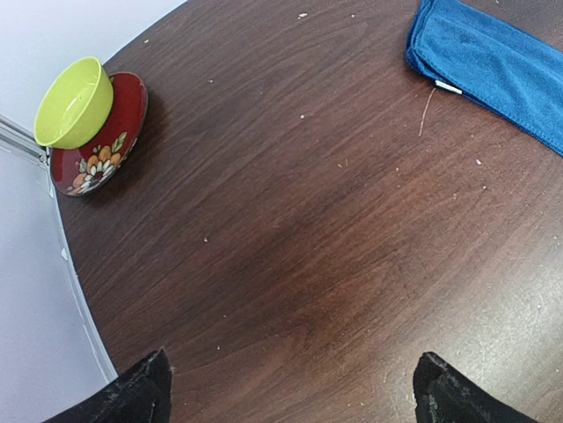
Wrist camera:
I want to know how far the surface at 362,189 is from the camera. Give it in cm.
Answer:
I'd estimate 21.7 cm.
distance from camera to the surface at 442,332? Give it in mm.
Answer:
Close to 181 mm.
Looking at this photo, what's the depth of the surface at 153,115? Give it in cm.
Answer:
It's 27.8 cm away.
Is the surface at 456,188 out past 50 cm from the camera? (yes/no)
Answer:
no
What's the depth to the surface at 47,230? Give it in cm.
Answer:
Looks like 29.8 cm.
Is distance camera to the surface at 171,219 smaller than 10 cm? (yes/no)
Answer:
no
